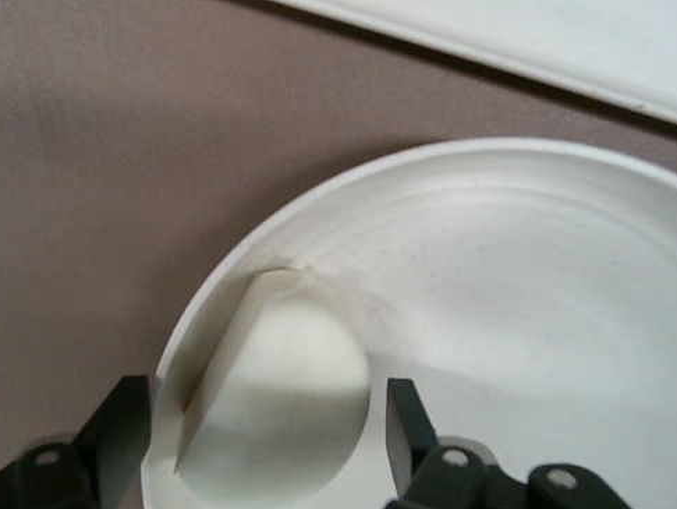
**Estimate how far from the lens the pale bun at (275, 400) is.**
13.6 centimetres

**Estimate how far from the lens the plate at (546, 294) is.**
15.8 centimetres

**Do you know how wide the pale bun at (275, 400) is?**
4.6 centimetres

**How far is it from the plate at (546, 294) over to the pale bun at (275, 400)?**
8.5 centimetres

